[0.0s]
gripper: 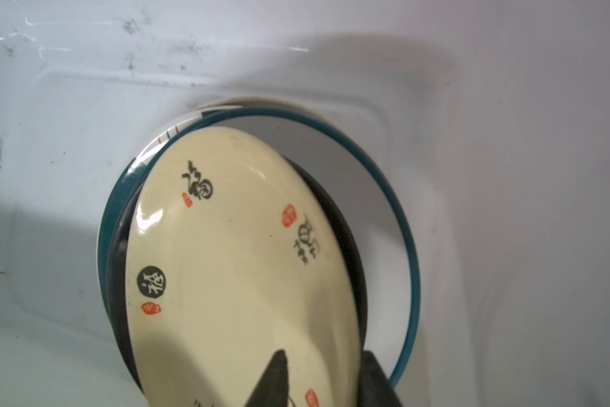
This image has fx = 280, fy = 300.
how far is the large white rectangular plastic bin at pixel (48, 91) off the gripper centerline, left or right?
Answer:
0.232 m left
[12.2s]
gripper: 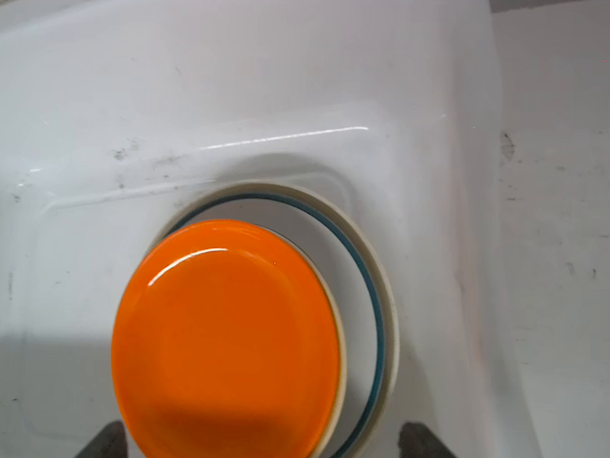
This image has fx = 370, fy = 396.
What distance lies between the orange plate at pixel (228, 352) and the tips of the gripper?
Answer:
Around 0.144 m
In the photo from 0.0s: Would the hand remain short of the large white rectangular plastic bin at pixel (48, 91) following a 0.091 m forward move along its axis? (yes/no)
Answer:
Yes
